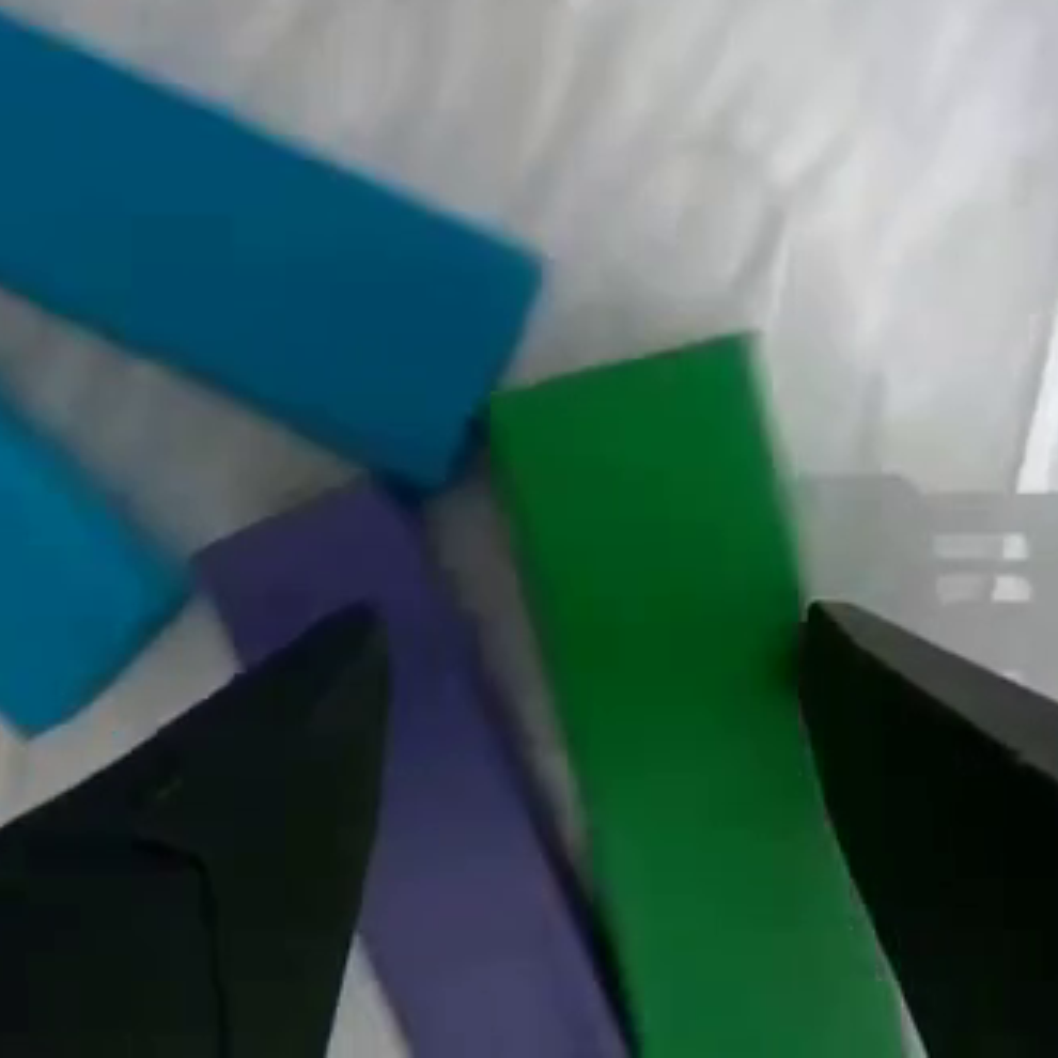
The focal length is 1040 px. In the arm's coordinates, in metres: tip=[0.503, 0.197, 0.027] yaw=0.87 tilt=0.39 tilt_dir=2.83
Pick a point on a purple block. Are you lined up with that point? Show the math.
Purple block: pixel (411, 719)
Going straight down, the gripper lands at: (590, 654)
Offset right in the picture ≈ -0.019 m
Offset up in the picture ≈ -0.008 m
Picture right, in the arm's axes = (cos(yaw), sin(yaw)) = (cos(0.87), sin(0.87)) = (0.645, 0.764)
Picture up, in the arm's axes = (-sin(yaw), cos(yaw)) = (-0.764, 0.645)
Move = offset right * picture right + offset up * picture up = -0.019 * (0.645, 0.764) + (-0.008) * (-0.764, 0.645) = (-0.006, -0.020) m
Target = tip + move = (0.503, 0.197) + (-0.006, -0.020) = (0.497, 0.177) m
Distance to move = sqrt((-0.006)^2 + (-0.020)^2) = 0.021 m
Lined up (within 0.02 m)? 0.021 >= 0.02, so no
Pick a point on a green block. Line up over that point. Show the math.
Green block: pixel (668, 626)
Going straight down, the gripper lands at: (590, 654)
Offset right in the picture ≈ 0.009 m
Offset up in the picture ≈ 0.004 m
Picture right, in the arm's axes = (cos(yaw), sin(yaw)) = (cos(0.87), sin(0.87)) = (0.645, 0.764)
Picture up, in the arm's axes = (-sin(yaw), cos(yaw)) = (-0.764, 0.645)
Move = offset right * picture right + offset up * picture up = 0.009 * (0.645, 0.764) + 0.004 * (-0.764, 0.645) = (0.003, 0.009) m
Target = tip + move = (0.503, 0.197) + (0.003, 0.009) = (0.506, 0.206) m
Distance to move = sqrt(0.003^2 + 0.009^2) = 0.009 m
Lined up already (within 0.02 m)? 0.009 < 0.02, so yes
